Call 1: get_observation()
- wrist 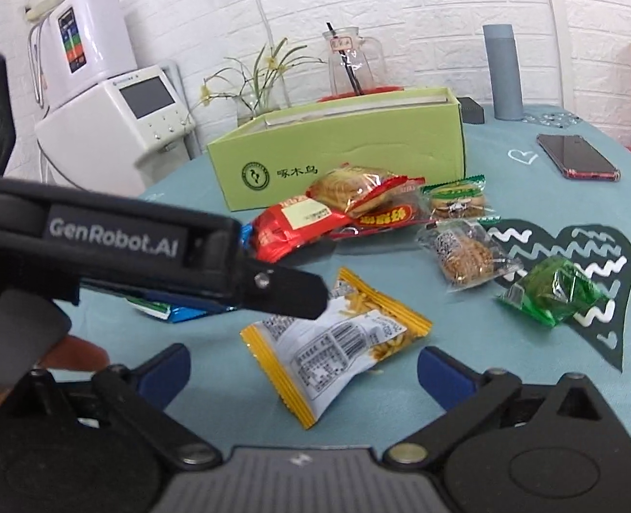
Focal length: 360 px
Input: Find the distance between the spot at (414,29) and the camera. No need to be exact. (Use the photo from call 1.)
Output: 663 mm
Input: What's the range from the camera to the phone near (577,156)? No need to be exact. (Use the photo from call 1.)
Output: 349 mm
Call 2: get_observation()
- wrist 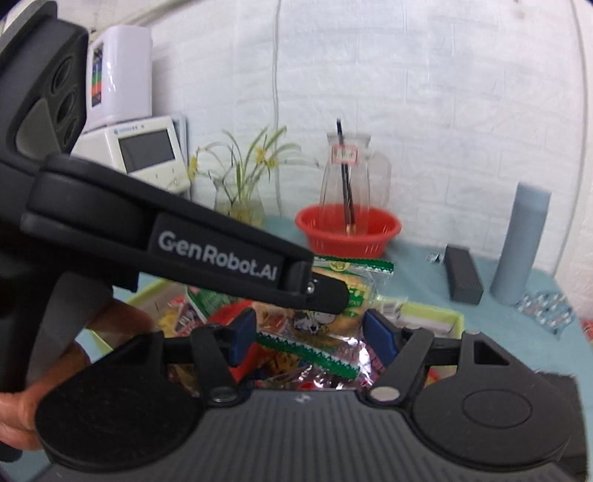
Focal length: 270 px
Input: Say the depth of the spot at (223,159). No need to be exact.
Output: 665 mm
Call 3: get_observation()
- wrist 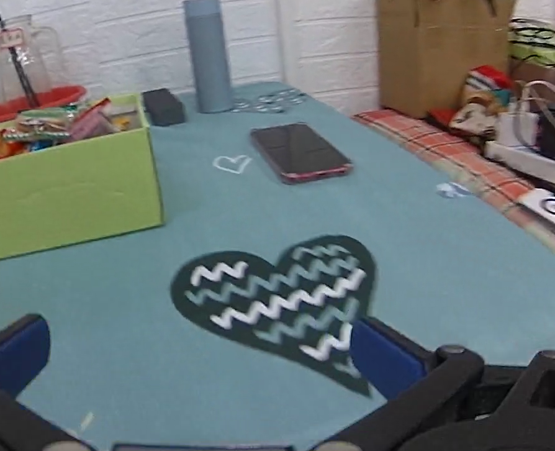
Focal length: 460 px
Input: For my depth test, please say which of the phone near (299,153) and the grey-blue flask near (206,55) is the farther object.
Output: the grey-blue flask
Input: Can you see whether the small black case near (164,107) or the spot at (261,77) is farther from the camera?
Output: the spot at (261,77)
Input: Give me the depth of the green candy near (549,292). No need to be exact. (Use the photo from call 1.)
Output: 163 mm
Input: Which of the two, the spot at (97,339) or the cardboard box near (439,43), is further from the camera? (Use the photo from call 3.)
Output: the cardboard box near (439,43)
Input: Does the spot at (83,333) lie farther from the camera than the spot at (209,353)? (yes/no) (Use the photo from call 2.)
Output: yes
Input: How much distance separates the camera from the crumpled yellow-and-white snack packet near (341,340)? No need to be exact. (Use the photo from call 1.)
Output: 176 mm
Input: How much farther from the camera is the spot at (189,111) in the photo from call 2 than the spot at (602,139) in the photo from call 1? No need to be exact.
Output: 254 mm
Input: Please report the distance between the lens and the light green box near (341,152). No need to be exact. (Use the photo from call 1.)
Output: 358 mm
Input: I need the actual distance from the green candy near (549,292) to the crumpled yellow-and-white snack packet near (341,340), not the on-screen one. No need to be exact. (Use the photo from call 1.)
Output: 115 mm
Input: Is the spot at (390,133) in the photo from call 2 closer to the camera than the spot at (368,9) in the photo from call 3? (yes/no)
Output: yes
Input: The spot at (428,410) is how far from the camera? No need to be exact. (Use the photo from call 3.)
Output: 72 mm
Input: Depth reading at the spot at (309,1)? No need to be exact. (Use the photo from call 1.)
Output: 687 mm
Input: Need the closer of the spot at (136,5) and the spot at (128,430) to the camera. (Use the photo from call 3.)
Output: the spot at (128,430)
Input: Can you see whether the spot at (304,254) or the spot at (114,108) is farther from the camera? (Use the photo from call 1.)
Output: the spot at (114,108)
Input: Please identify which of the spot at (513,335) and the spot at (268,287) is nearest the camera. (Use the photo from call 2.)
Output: the spot at (268,287)
